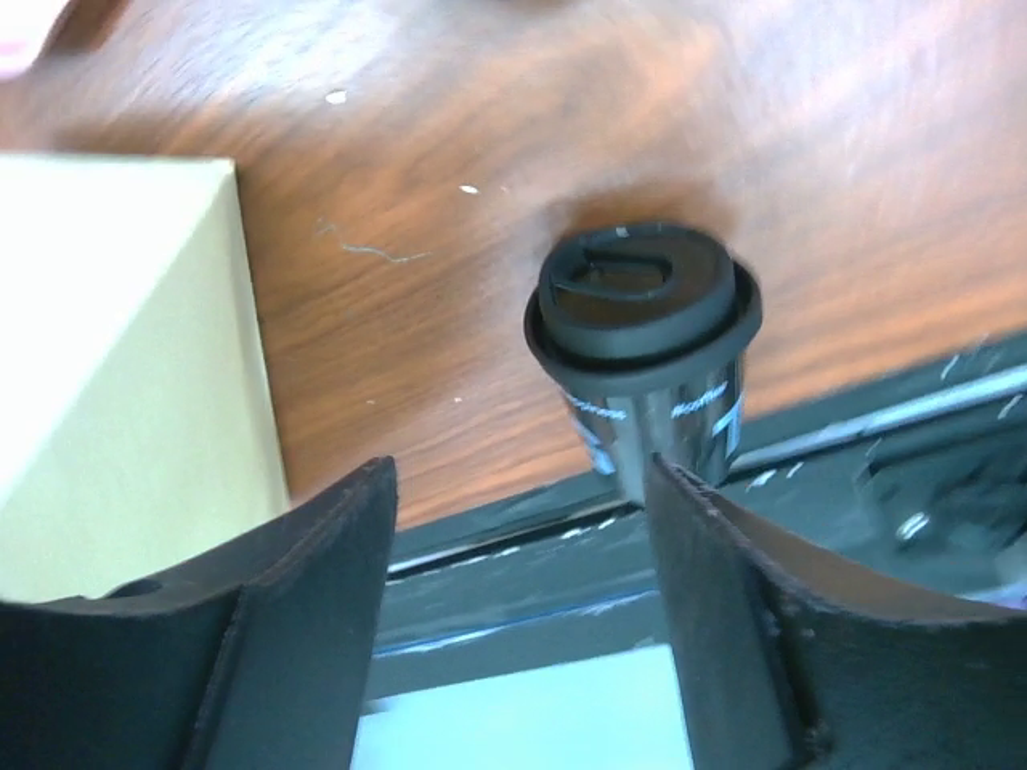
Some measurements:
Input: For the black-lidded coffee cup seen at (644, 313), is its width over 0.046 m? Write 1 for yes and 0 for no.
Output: 1
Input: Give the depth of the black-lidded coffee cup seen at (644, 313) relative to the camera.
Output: I'd estimate 22.0 cm.
